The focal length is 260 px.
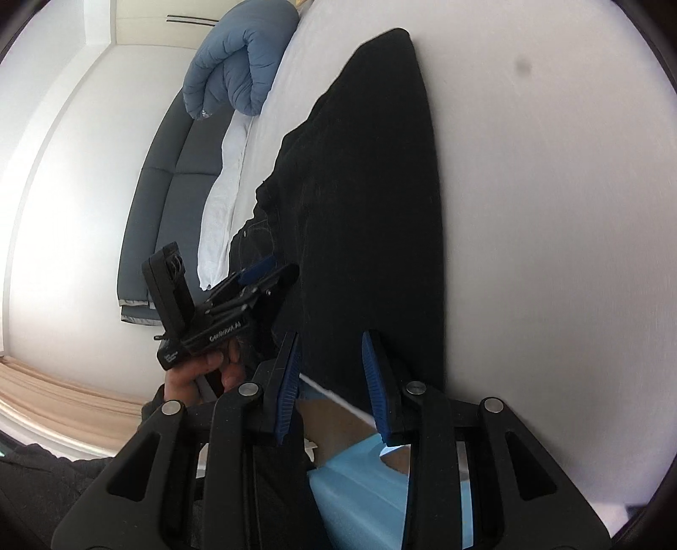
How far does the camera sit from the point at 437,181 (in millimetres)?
107

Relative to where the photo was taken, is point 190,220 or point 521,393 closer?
point 521,393

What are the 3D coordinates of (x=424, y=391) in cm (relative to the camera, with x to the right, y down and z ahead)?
(2.8, 3.8, 7.8)

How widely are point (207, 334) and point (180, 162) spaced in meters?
1.838

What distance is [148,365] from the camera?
145.4cm

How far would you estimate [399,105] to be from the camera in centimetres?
12.1

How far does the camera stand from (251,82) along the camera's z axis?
81.0cm

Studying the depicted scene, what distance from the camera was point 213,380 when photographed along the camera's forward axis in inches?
8.98

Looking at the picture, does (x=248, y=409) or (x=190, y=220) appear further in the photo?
(x=190, y=220)

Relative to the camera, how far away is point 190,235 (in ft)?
4.837

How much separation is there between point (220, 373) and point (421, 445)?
0.233 meters

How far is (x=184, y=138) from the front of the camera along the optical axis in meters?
1.497

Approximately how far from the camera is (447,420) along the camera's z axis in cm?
6.3

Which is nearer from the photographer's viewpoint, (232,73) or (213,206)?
(232,73)

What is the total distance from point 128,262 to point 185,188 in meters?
0.636

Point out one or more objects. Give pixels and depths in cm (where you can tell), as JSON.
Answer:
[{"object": "light blue box", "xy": [368, 486]}, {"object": "grey bench", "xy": [169, 169], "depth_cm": 145.3}, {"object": "jeans", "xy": [360, 190]}]

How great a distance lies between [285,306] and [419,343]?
0.478ft

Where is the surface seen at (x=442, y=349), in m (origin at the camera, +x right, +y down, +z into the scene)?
(0.043, 0.030, 0.101)
